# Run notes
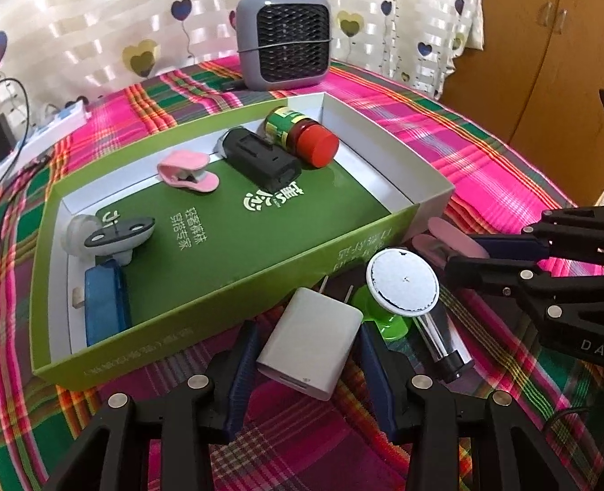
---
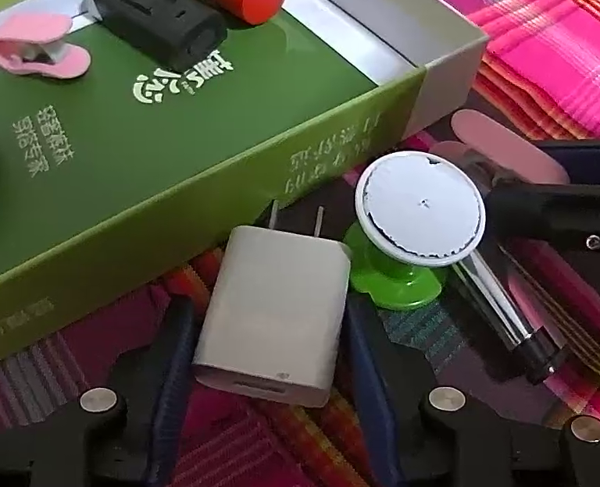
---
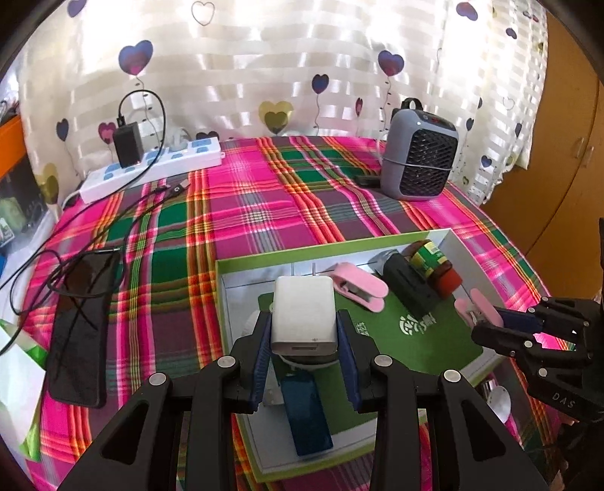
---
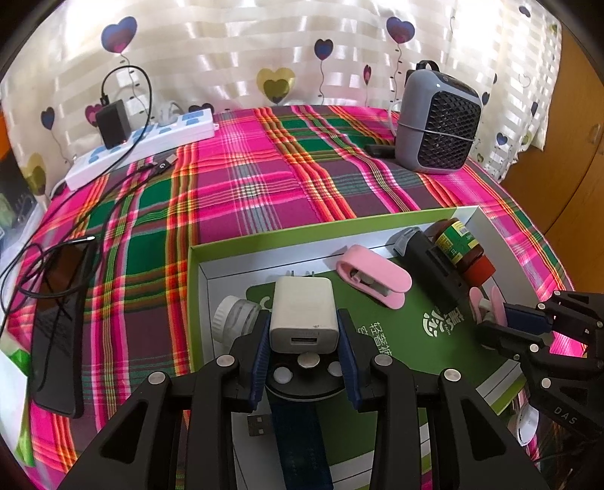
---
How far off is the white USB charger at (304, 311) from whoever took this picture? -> 110 millimeters
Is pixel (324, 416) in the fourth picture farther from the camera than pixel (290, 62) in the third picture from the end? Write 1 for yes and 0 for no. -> 0
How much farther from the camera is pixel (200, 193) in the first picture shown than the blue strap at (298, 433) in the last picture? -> 96 millimeters
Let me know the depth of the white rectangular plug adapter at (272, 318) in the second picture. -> 111 millimeters
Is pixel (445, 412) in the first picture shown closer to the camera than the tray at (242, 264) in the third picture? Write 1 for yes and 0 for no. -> 1
